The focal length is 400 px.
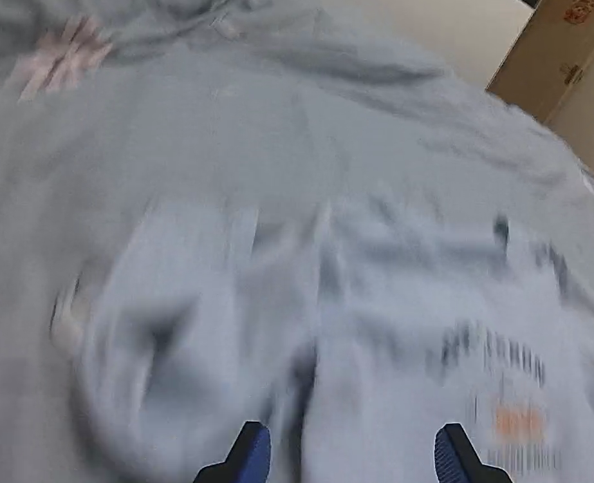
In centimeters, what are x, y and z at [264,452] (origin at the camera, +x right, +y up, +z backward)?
(-1.1, -5.9, -10.1)

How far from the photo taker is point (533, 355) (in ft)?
0.879

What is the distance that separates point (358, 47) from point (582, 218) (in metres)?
0.455

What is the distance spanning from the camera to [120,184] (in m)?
0.292

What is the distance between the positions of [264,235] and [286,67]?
16.21 inches

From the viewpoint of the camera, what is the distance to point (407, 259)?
0.308 meters

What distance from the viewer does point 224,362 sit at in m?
0.195

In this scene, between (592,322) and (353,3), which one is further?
(353,3)

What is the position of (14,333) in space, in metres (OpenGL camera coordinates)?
(-0.168, -0.042, -0.185)

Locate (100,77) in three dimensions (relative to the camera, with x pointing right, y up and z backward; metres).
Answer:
(-0.242, 0.211, -0.417)

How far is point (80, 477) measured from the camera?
138mm

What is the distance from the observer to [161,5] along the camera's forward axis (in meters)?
0.516

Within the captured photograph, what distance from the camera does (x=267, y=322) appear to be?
0.755 ft

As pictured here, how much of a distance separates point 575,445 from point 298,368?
0.217 m

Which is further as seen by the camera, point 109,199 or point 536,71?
point 536,71

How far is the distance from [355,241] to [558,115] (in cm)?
302.3

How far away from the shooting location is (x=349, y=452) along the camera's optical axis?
0.178 meters

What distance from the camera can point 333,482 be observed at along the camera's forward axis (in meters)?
0.164

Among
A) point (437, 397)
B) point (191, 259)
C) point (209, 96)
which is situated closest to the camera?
point (437, 397)

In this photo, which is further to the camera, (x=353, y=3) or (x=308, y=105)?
(x=353, y=3)

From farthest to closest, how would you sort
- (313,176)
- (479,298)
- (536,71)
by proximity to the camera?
(536,71) > (313,176) > (479,298)

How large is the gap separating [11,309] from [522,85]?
11.650ft

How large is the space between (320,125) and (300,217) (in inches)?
7.62
